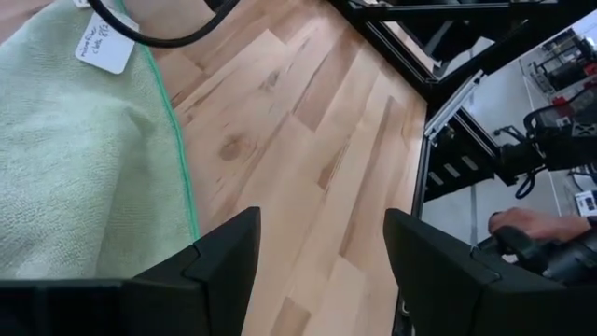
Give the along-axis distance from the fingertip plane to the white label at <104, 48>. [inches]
Roughly 8in ahead of the tips.
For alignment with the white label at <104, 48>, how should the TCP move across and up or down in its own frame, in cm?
To center the white label at <104, 48> on the tool axis, the gripper moves 19cm to the left and 7cm up.
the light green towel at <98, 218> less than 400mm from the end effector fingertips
Yes
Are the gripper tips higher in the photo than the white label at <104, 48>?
No.
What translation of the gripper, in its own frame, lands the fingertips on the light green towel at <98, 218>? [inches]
In the gripper's own frame, the offset from the fingertips to the light green towel at <98, 218> is 6in to the left, 2in down and 4in forward.
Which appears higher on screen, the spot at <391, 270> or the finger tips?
The finger tips are higher in the frame.
